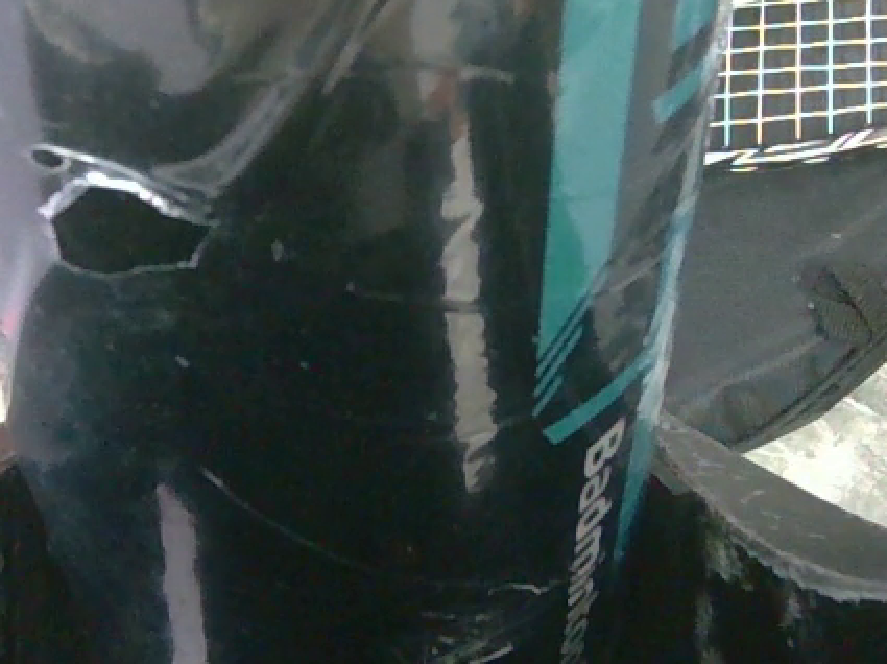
I'd like the distance from the camera to the glossy dark tube. Answer in inches.
Answer:
Looks like 2.0 inches.
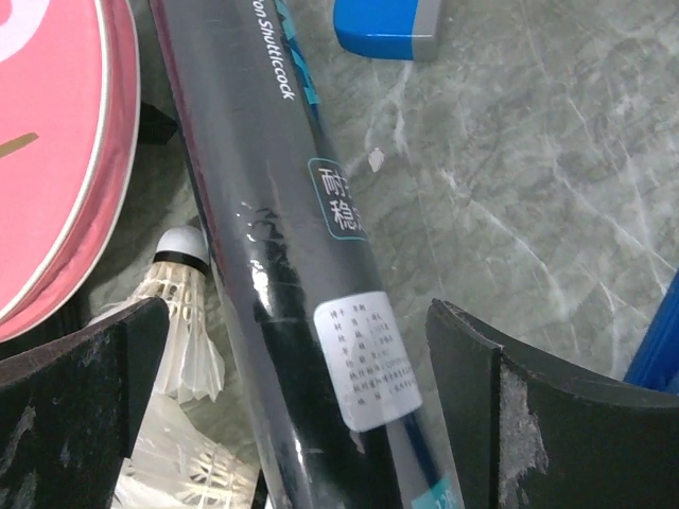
I'd like the distance from the camera to the glossy dark tube. Answer in inches.
Answer:
Looks like 5.8 inches.
